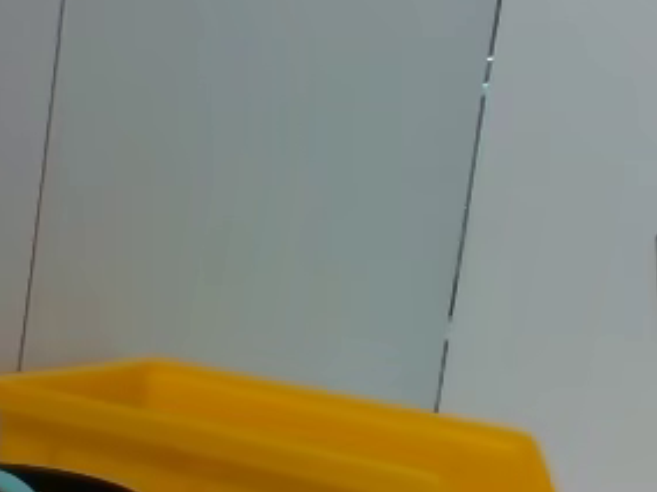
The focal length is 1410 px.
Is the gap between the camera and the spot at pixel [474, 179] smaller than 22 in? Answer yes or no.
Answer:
No
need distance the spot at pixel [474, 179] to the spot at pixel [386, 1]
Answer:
Around 6.5 in.
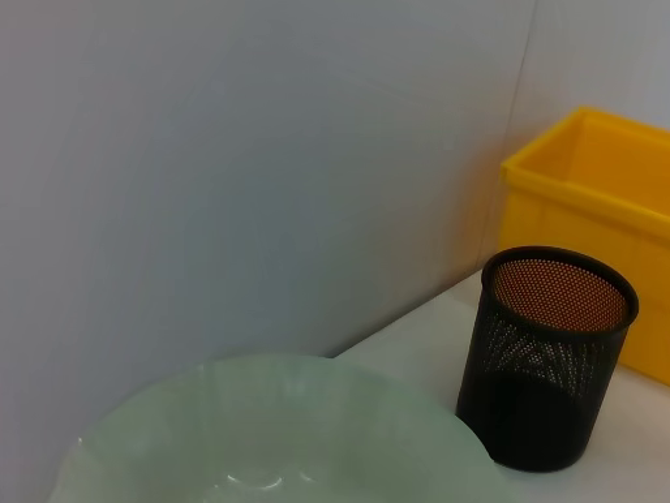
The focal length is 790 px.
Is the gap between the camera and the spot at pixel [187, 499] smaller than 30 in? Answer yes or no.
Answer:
Yes
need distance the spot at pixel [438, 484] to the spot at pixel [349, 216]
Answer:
Around 6.5 in.
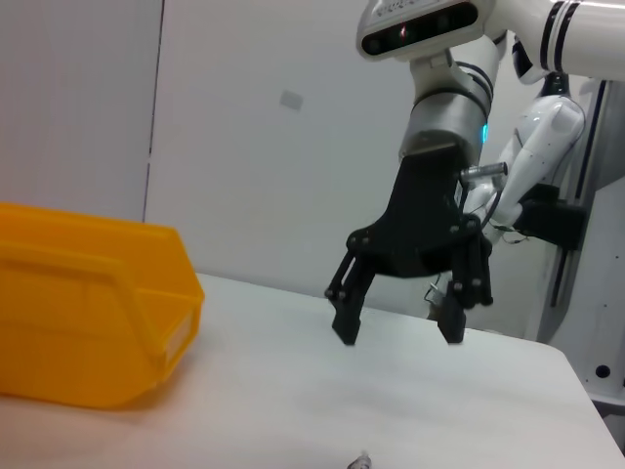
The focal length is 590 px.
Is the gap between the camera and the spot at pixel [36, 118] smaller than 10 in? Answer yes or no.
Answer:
No
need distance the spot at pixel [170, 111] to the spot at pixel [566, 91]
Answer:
Around 61.2 in.
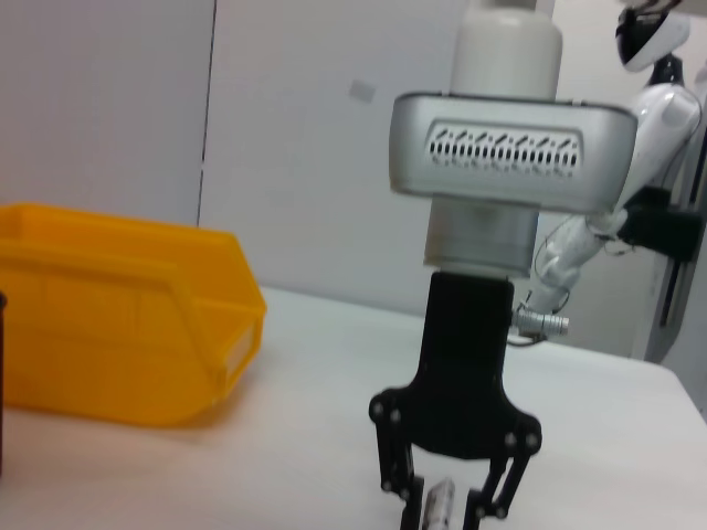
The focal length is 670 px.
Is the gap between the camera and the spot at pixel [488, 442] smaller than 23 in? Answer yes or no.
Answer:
Yes
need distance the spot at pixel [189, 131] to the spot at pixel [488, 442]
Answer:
Around 24.8 in.
